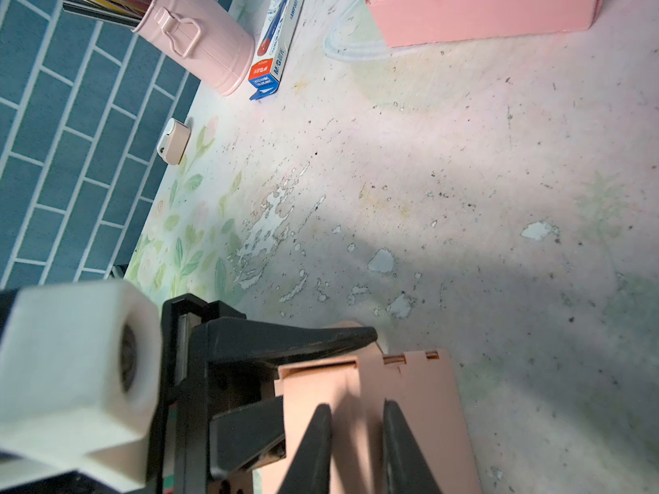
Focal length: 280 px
(1) How far away from the viewer does point (484, 457) sit in inches? Reply in plain English.
Solution: In this image, the depth of point (484, 457) is roughly 5.6 inches.
(2) Find out if point (305, 94) is farther than 7.9 inches from the camera
(yes/no)
Solution: Yes.
(3) Give me the depth of point (650, 202). Report lengths in inches. Reply in plain English.
Solution: The distance between the camera and point (650, 202) comes out to 4.9 inches.
(4) Tell me the distance from the viewpoint to point (306, 252). Report lengths in inches. Reply in plain English.
Solution: Point (306, 252) is at a depth of 10.5 inches.
